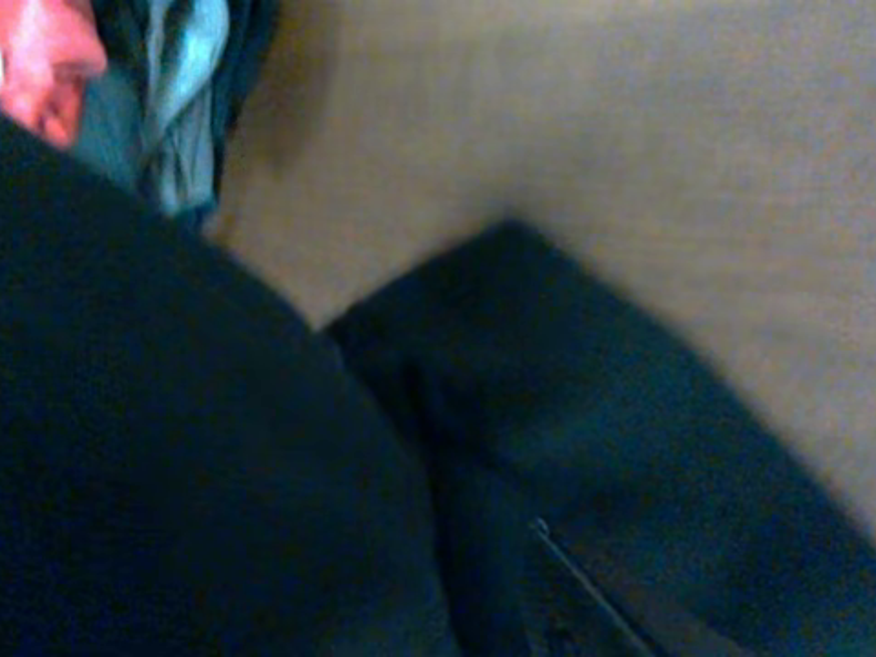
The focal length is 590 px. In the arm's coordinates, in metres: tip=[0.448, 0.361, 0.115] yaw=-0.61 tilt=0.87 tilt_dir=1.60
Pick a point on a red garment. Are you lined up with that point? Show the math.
Red garment: at (20, 46)
Spot straight below the gripper: (571, 509)
Offset right in the image ~ -0.201 m
Offset up in the image ~ 0.196 m
Image right, in the arm's axes = (cos(yaw), sin(yaw)) = (cos(-0.61), sin(-0.61)) = (0.820, -0.573)
Image up, in the arm's axes = (-sin(yaw), cos(yaw)) = (0.573, 0.820)
Move = offset right * image right + offset up * image up = -0.201 * (0.820, -0.573) + 0.196 * (0.573, 0.820) = (-0.053, 0.276) m
New position = tip + move = (0.448, 0.361) + (-0.053, 0.276) = (0.395, 0.637) m
Distance to move = sqrt((-0.053)**2 + 0.276**2) = 0.281 m
Lined up (within 0.02 m)? 0.281 >= 0.02, so no
